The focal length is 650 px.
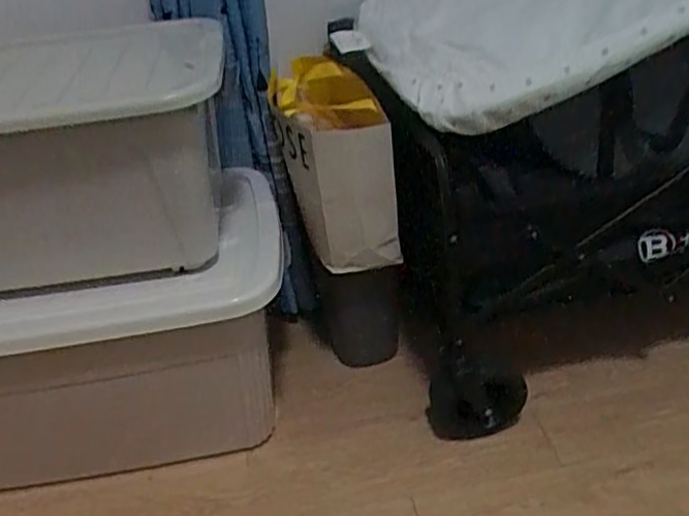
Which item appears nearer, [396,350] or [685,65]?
[685,65]

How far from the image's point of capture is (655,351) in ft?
4.318

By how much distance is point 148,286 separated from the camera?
0.960 m

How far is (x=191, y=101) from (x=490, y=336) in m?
0.691

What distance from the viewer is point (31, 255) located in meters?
0.909

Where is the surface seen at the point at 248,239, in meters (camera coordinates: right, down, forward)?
(-0.165, -0.031, 1.115)

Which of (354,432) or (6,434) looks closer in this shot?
(6,434)

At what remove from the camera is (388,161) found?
108.1 centimetres

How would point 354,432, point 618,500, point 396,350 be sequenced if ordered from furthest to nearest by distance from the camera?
point 396,350 → point 354,432 → point 618,500

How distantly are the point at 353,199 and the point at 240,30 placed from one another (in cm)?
35.1

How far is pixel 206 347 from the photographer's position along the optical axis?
3.208 ft

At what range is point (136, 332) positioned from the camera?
911mm

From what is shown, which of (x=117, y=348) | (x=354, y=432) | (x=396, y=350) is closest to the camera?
(x=117, y=348)

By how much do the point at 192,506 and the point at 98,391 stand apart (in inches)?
9.98

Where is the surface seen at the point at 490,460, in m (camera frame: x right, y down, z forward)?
(0.250, 0.349, 1.125)

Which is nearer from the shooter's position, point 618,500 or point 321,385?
point 618,500

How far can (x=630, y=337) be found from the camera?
4.237 ft

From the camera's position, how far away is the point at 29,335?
893 millimetres

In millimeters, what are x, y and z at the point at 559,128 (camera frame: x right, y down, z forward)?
(322, -194, 983)

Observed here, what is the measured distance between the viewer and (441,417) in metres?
1.200

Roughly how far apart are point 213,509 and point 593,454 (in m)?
0.650

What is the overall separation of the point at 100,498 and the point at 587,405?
881 mm

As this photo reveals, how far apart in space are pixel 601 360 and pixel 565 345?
3.73 inches
